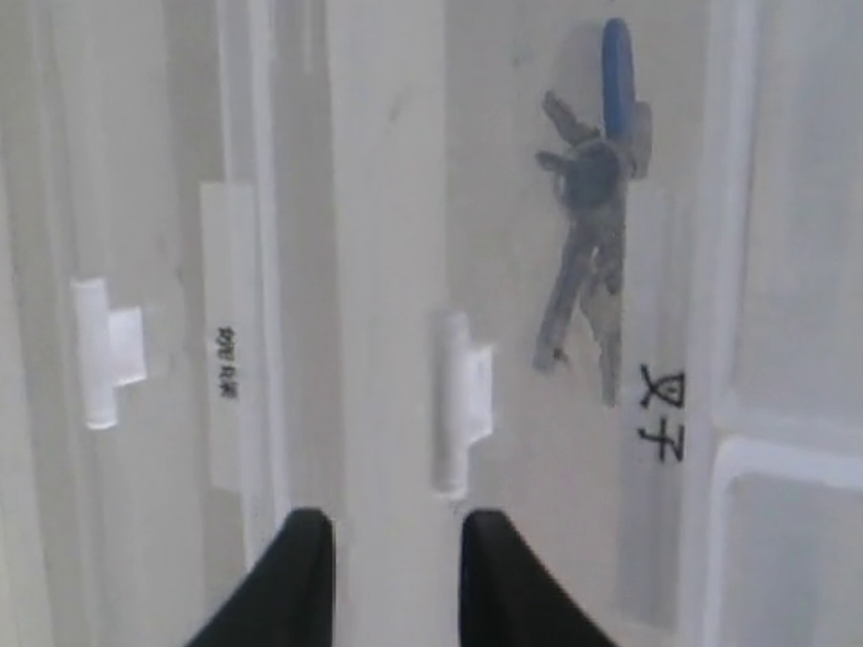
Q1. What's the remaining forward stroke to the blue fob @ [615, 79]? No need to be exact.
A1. 47 millimetres

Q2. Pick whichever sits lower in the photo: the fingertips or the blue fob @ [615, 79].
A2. The fingertips

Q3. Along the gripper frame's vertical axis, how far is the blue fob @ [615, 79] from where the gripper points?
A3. Up: 60 millimetres

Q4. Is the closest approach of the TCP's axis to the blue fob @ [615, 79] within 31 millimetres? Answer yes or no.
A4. No

